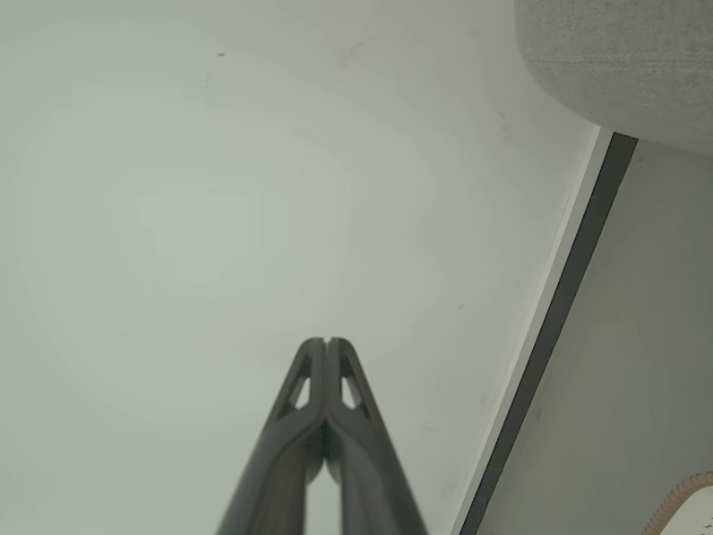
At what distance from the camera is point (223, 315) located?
0.706m

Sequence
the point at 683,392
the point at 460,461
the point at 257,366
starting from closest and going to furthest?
the point at 683,392
the point at 257,366
the point at 460,461

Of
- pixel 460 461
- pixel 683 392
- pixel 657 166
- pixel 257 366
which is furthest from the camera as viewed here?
pixel 460 461

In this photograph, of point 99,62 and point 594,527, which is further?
point 594,527

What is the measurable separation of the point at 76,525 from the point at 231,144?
0.891 m

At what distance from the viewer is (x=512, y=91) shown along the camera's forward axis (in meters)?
0.625

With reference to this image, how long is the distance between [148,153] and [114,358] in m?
0.354

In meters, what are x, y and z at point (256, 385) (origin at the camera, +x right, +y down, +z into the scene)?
(-0.182, 0.213, 0.768)

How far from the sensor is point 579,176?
683 mm

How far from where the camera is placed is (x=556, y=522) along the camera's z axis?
2.415ft

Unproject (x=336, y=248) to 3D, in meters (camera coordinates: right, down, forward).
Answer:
(-0.033, -0.028, 0.682)

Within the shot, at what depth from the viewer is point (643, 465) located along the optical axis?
0.582 meters

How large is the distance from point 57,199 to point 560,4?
629mm

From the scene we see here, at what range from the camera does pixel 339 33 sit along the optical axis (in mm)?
572

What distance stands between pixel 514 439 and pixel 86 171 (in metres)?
0.896

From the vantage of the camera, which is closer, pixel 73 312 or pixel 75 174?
pixel 75 174

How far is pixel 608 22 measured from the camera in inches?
10.26

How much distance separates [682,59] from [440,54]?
0.413 m

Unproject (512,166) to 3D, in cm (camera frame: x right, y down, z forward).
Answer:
(22.2, -14.3, 66.6)

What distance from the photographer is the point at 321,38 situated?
22.49 inches

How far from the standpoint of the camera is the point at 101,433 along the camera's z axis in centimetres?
77.1

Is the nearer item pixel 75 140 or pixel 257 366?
pixel 75 140

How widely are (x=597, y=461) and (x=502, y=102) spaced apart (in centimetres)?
55.2
